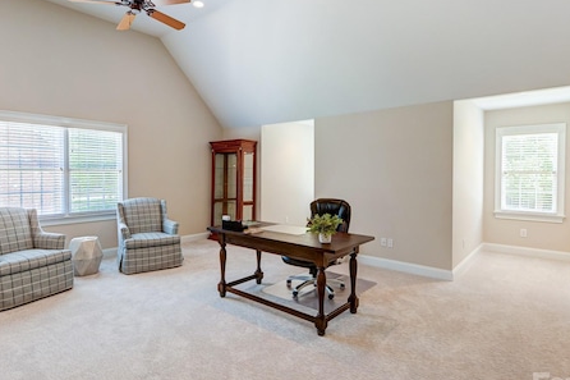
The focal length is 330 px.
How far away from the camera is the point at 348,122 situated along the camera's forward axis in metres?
5.17

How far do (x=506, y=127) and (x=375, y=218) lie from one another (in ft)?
9.58

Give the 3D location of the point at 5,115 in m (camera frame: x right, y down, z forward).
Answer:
(-3.62, -0.96, 3.87)

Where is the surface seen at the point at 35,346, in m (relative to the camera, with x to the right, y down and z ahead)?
(-1.99, 1.23, 2.48)

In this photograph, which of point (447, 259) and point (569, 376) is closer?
point (569, 376)

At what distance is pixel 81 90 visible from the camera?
4.58 m

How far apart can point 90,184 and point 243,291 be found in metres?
3.01

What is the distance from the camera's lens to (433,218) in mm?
4520

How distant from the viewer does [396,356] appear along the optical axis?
103 inches

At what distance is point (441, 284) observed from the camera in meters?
4.28

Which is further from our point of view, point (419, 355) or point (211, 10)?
point (211, 10)

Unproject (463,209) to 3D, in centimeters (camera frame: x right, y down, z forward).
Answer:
(244, 25, 484)

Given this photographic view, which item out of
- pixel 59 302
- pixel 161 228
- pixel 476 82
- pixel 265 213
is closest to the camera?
pixel 59 302

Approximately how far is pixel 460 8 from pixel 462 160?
6.84ft

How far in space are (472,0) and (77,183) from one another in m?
5.41

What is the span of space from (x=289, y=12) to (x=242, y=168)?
299 centimetres

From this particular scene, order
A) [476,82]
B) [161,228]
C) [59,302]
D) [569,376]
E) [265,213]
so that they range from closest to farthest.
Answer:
[569,376], [59,302], [476,82], [161,228], [265,213]

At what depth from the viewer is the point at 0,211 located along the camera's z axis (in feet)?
11.6

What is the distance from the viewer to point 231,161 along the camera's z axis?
256 inches

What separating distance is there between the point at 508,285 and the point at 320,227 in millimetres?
2835

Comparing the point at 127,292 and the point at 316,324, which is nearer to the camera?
the point at 316,324

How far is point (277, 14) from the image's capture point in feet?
13.5

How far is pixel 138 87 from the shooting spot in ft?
17.3
